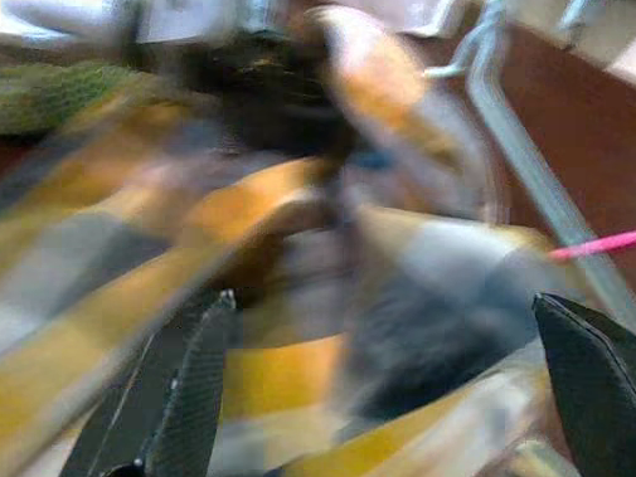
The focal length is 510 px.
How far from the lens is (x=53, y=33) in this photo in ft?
0.843

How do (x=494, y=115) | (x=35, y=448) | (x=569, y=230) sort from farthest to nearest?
(x=494, y=115) → (x=569, y=230) → (x=35, y=448)

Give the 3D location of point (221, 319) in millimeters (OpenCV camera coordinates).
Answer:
(-19, 16, 103)

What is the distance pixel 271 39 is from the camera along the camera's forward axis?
0.240 m

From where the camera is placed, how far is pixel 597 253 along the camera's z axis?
14.46 inches

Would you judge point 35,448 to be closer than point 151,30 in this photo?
Yes

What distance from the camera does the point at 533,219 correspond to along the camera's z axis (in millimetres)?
392

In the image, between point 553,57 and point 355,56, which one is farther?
point 553,57

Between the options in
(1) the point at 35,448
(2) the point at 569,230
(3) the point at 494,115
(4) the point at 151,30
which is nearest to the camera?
(1) the point at 35,448

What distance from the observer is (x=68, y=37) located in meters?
0.255

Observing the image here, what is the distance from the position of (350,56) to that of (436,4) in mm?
440

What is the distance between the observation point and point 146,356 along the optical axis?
84 mm

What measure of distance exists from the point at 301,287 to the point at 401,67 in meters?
0.116

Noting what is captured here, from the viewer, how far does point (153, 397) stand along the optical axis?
0.075 m

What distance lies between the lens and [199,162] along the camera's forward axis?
30.8 centimetres

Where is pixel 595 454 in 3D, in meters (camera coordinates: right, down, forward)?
(0.045, 0.035, 0.082)

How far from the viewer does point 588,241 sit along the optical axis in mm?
378

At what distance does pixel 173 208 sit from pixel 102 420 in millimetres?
213

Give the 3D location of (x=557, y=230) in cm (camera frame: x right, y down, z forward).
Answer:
(18.3, -0.6, 38.5)

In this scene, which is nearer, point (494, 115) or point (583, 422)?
point (583, 422)

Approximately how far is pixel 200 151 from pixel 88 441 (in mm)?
264

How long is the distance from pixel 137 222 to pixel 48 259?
0.147 ft

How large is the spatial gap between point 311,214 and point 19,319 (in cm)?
14.5
